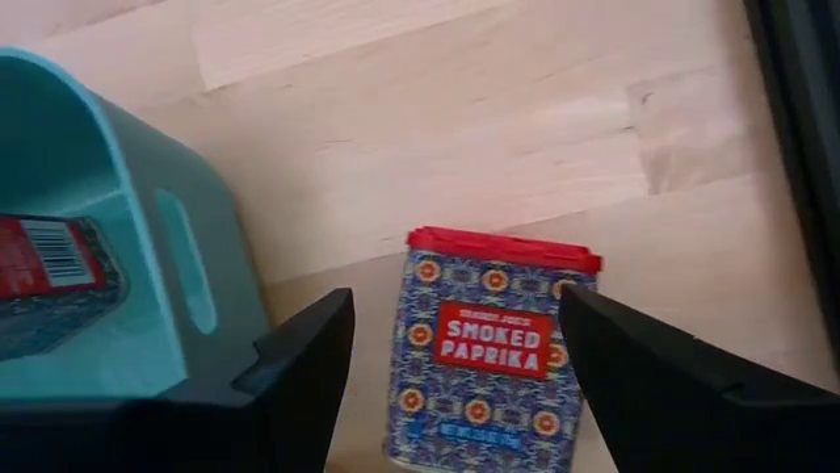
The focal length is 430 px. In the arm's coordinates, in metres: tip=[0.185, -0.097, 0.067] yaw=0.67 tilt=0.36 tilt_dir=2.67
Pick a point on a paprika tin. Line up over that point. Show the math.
Paprika tin: pixel (490, 350)
Where the gripper would land: (464, 290)
Gap right in the picture ≈ 0.009 m
Gap up in the picture ≈ -0.020 m
Picture right, in the arm's axes = (cos(yaw), sin(yaw)) = (cos(0.67), sin(0.67)) = (0.784, 0.621)
Picture up, in the arm's axes = (-sin(yaw), cos(yaw)) = (-0.621, 0.784)
Move = gap right × picture right + gap up × picture up = 0.009 × (0.784, 0.621) + (-0.020) × (-0.621, 0.784) = (0.019, -0.010) m
New position = tip + move = (0.185, -0.097) + (0.019, -0.010) = (0.204, -0.107) m
Distance to move = √(0.019² + (-0.010)²) = 0.021 m
Lined up before moving (within 0.02 m)? 0.021 ≥ 0.02, so no
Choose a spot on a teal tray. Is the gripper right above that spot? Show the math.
Teal tray: pixel (158, 263)
Where the gripper would land: (464, 290)
Gap right in the picture ≈ -0.084 m
Gap up in the picture ≈ 0.012 m
Picture right, in the arm's axes = (cos(yaw), sin(yaw)) = (cos(0.67), sin(0.67)) = (0.784, 0.621)
Picture up, in the arm's axes = (-sin(yaw), cos(yaw)) = (-0.621, 0.784)
Move = gap right × picture right + gap up × picture up = -0.084 × (0.784, 0.621) + 0.012 × (-0.621, 0.784) = (-0.073, -0.043) m
New position = tip + move = (0.185, -0.097) + (-0.073, -0.043) = (0.112, -0.140) m
Distance to move = √((-0.073)² + (-0.043)²) = 0.085 m
Lined up (within 0.02 m)? 0.085 ≥ 0.02, so no
